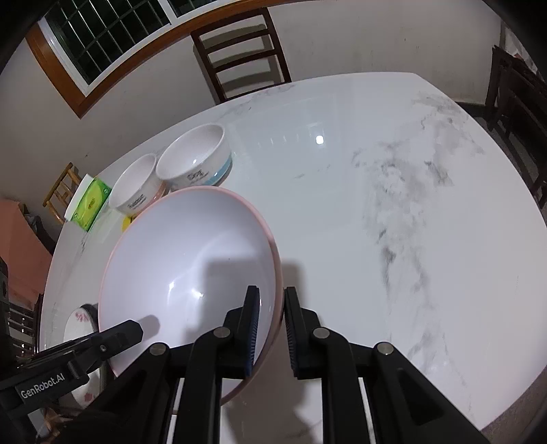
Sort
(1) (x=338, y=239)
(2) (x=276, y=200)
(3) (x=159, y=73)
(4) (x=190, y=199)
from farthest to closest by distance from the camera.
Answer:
1. (3) (x=159, y=73)
2. (2) (x=276, y=200)
3. (1) (x=338, y=239)
4. (4) (x=190, y=199)

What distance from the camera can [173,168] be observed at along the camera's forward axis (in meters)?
0.291

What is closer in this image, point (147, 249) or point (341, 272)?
point (147, 249)

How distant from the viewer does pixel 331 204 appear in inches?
8.81

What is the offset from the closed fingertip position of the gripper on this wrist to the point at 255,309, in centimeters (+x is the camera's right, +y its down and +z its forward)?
(-0.8, -0.1, -3.2)

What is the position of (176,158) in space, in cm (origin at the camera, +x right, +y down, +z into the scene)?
(-14.8, -12.4, 29.3)

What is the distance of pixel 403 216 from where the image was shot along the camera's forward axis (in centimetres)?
19.1

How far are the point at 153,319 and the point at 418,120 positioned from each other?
460 mm

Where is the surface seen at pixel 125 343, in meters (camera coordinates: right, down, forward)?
(-0.101, 0.075, 0.107)

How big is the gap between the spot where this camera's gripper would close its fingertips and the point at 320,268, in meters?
0.080

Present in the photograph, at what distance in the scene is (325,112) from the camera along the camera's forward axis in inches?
12.42

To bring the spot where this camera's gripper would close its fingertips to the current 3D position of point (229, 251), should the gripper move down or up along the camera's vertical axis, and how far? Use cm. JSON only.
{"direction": "up", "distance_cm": 2.4}

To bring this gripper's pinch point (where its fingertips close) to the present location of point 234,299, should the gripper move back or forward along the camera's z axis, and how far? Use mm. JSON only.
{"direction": "forward", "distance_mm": 38}

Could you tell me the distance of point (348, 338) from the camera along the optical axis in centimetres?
15.6

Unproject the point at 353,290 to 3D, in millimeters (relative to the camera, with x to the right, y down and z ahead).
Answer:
(75, 49, 174)

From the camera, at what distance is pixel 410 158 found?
0.221m

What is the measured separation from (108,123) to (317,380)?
1.452 meters

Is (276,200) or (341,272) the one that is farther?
(276,200)

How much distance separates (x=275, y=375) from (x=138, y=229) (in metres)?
0.174

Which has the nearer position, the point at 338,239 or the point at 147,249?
the point at 147,249

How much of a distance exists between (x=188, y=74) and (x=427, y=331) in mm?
1216

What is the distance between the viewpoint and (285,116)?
33.8 cm

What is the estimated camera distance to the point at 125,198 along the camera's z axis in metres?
0.313

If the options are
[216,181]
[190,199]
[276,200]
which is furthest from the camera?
[216,181]

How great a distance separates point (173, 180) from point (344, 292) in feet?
0.773

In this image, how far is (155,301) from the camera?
164 millimetres

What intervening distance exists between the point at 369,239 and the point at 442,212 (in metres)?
0.102
